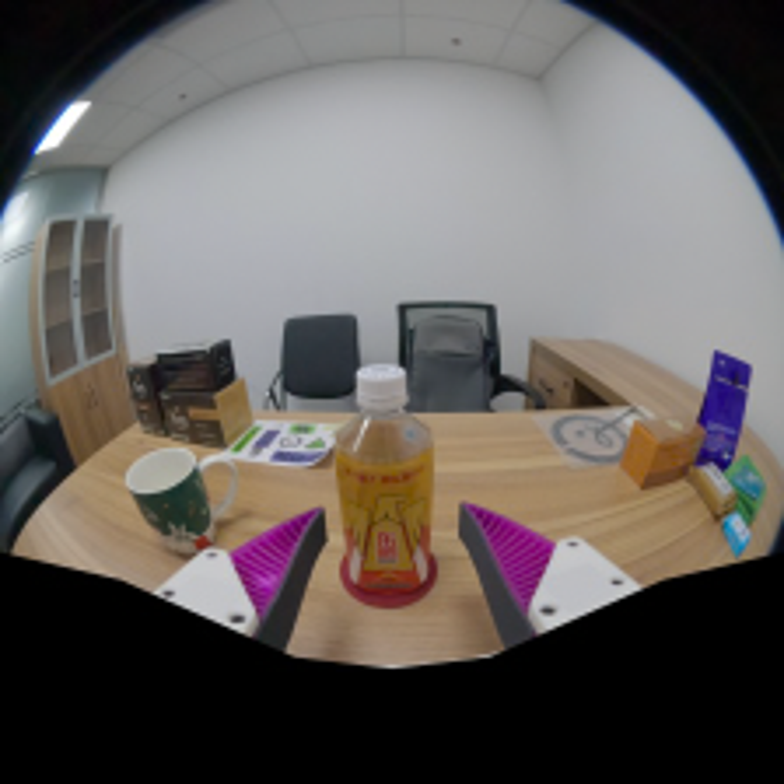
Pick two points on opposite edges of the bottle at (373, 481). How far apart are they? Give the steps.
Physical span ~ 5.6 cm
Edges: (337, 481), (432, 481)
Span in the image = 432 - 337 = 95 px
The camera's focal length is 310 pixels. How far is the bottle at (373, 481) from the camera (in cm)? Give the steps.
Distance = focal length * physical span / span in the image = 310 * 5.6 / 95 = 18.3 cm
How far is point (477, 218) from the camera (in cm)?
143.6
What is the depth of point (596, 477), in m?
0.343
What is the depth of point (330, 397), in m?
1.366
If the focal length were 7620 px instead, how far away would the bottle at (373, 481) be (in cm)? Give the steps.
Distance = focal length * physical span / span in the image = 7620 * 5.6 / 95 = 449.2 cm
